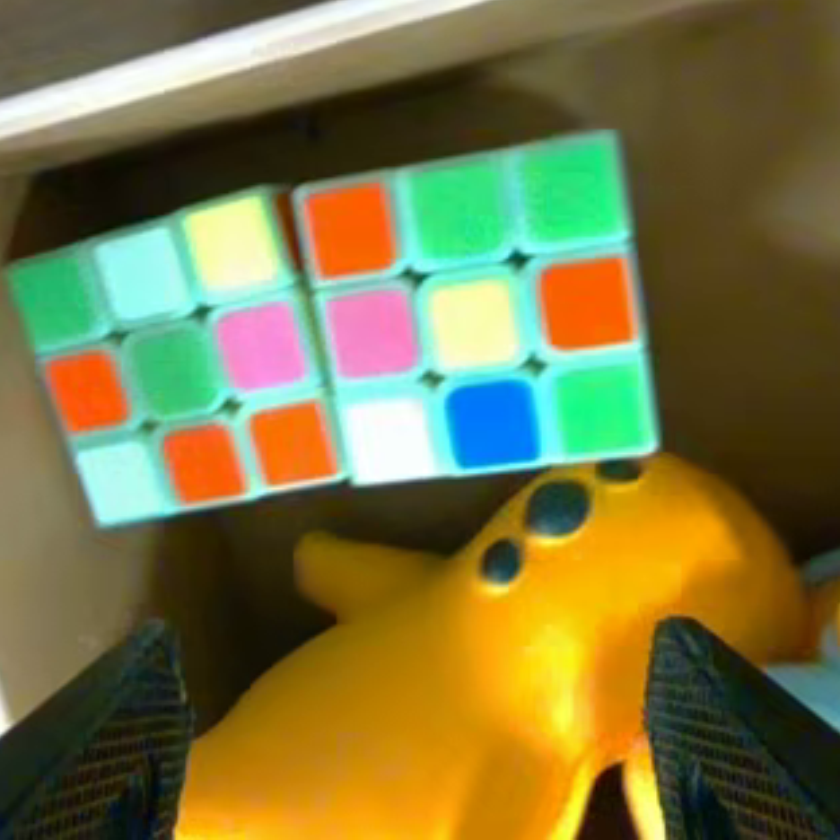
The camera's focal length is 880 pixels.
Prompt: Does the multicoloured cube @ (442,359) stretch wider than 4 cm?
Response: yes

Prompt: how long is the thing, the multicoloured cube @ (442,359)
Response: 11.4 cm

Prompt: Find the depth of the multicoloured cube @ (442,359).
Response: 15.6 cm

